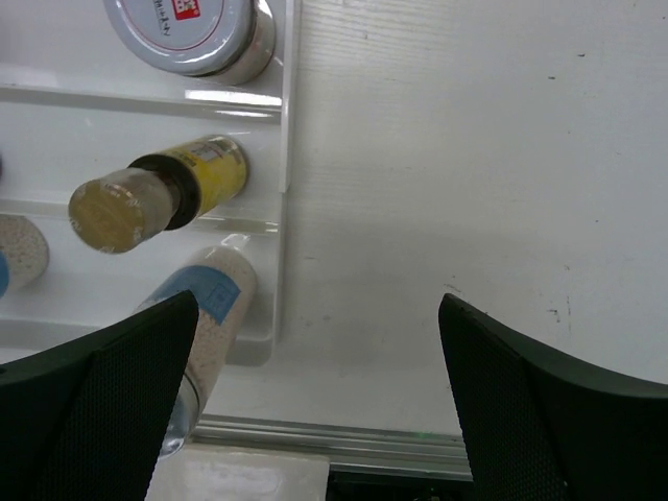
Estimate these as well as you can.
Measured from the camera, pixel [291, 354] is 34 centimeters away.
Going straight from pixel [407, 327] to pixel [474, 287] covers 6 centimeters.
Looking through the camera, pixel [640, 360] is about 34 centimeters away.
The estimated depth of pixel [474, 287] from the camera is 32 centimeters.
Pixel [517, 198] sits 30 centimeters from the camera.
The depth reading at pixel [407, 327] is 33 centimeters.
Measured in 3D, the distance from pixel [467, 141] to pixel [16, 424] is 28 centimeters.
